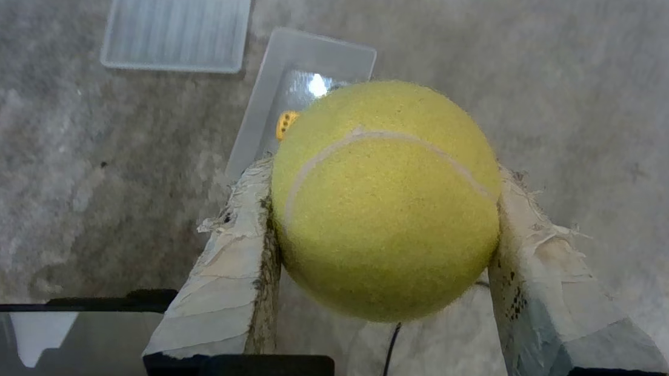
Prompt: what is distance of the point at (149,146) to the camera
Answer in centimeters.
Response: 72.1 centimeters.

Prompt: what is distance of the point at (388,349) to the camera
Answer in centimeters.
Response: 60.7 centimeters.

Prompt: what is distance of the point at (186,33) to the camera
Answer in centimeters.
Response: 76.1 centimeters.

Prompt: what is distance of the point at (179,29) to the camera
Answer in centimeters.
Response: 76.4 centimeters.

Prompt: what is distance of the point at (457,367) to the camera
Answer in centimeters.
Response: 59.1 centimeters.

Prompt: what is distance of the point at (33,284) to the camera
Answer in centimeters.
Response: 69.1 centimeters.

